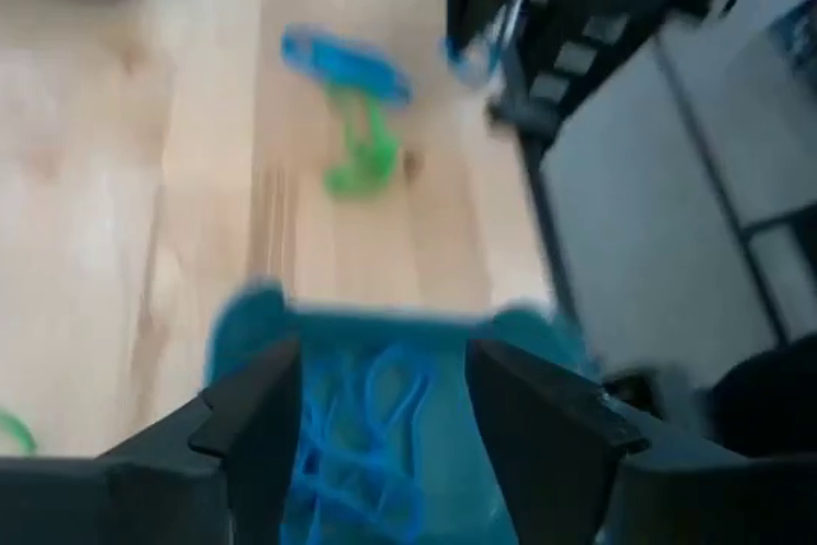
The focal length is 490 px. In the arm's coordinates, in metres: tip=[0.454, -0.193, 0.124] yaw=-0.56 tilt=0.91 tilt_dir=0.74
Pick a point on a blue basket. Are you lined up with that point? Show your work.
Blue basket: pixel (465, 520)
Going straight down, the gripper lands at: (270, 455)
Error right in the image ≈ 0.089 m
Error up in the image ≈ -0.023 m
Image right, in the arm's axes = (cos(yaw), sin(yaw)) = (cos(-0.56), sin(-0.56)) = (0.847, -0.531)
Image up, in the arm's axes = (-sin(yaw), cos(yaw)) = (0.531, 0.847)
Move = error right × image right + error up × image up = 0.089 × (0.847, -0.531) + (-0.023) × (0.531, 0.847) = (0.063, -0.067) m
New position = tip + move = (0.454, -0.193) + (0.063, -0.067) = (0.517, -0.260) m
Length of the move = √(0.063² + (-0.067)²) = 0.092 m
Lined up (within 0.02 m)? 0.092 ≥ 0.02, so no
